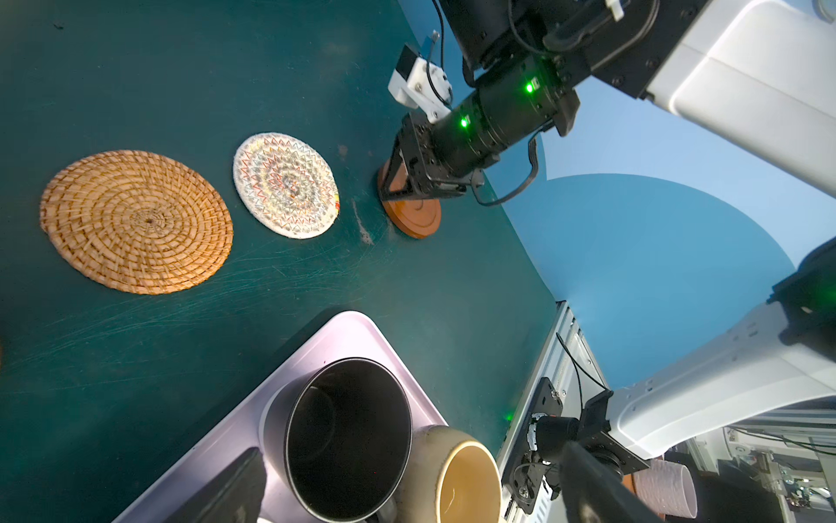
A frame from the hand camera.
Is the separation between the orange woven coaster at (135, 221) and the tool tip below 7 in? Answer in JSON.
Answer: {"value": false}
